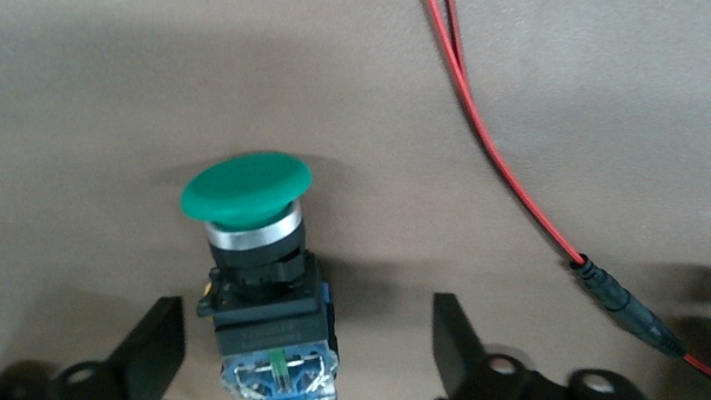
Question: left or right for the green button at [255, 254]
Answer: left

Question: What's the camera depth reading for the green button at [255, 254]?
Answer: 5.2 inches

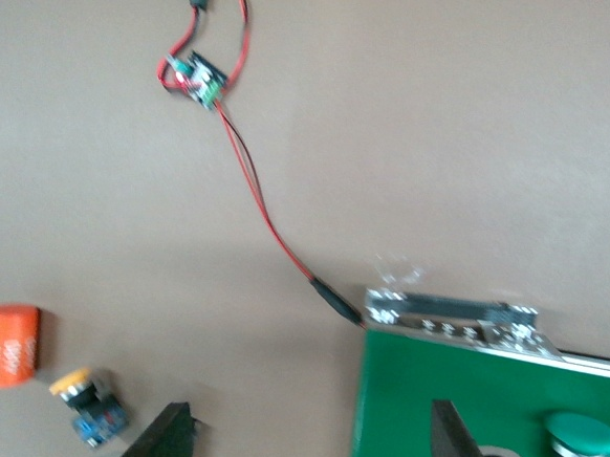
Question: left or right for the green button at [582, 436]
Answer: right

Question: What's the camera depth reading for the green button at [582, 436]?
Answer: 9.9 inches

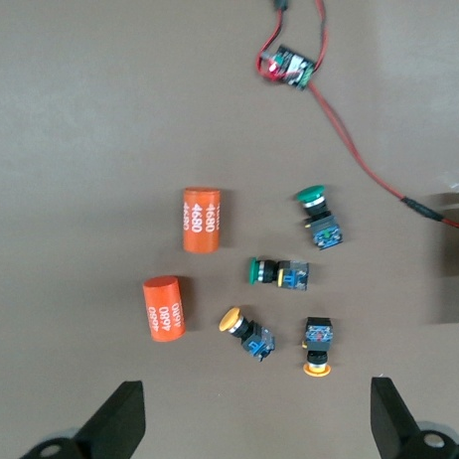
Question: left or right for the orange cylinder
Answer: left

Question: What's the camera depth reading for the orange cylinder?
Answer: 20.3 inches

